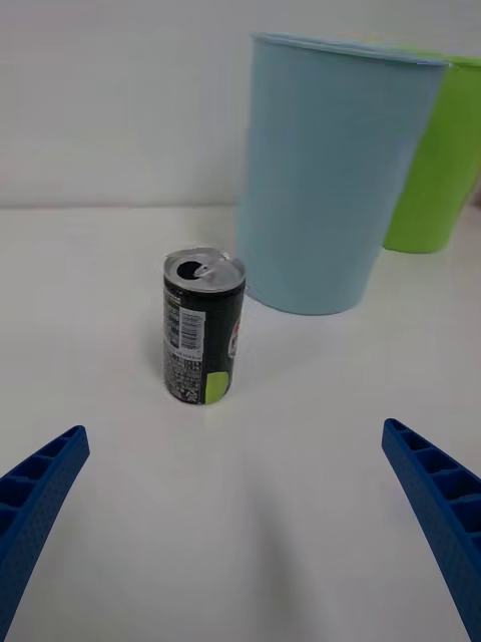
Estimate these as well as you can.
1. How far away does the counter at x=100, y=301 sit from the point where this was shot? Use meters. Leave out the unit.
0.393
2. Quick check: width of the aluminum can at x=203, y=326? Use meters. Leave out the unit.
0.051
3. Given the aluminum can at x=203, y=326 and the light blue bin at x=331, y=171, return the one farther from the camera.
light blue bin
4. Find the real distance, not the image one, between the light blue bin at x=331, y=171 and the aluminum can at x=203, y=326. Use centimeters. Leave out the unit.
17.0
